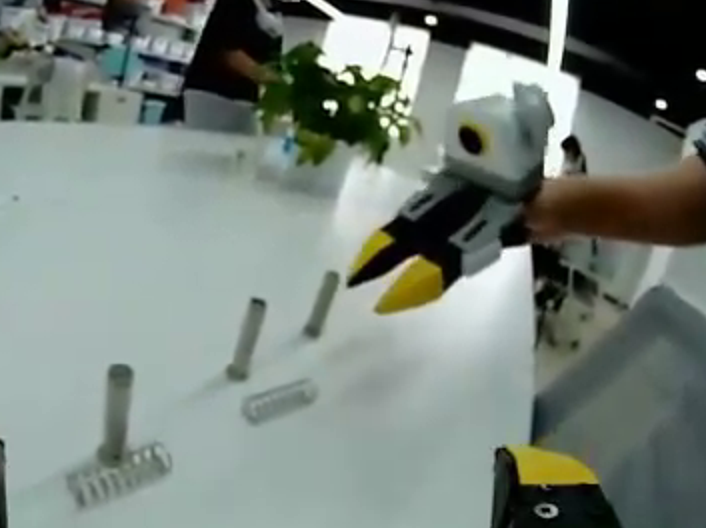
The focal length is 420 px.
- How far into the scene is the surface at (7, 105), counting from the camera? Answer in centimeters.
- Around 187.5 centimeters.
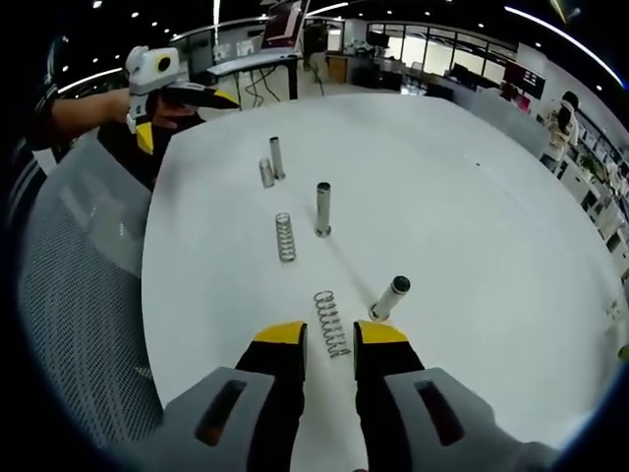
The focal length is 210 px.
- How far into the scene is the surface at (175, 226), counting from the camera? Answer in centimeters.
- Around 21.2 centimeters.
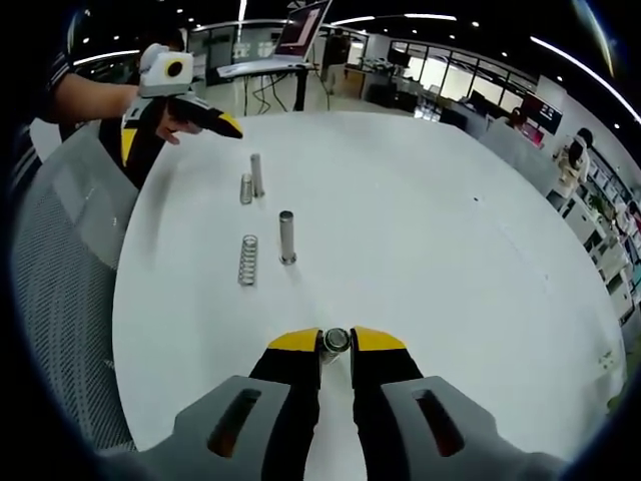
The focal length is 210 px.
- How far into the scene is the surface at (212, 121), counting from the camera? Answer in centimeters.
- Around 22.2 centimeters.
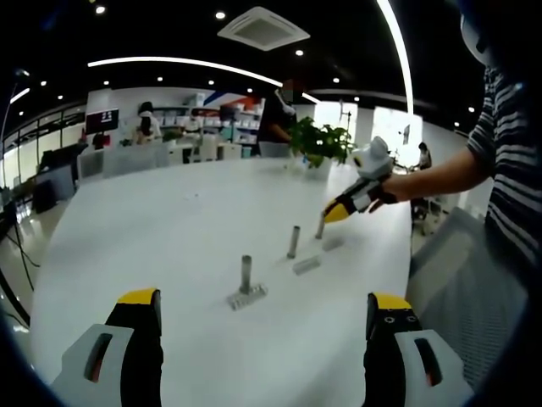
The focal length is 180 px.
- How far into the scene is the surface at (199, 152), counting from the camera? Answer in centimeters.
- Around 260.5 centimeters.
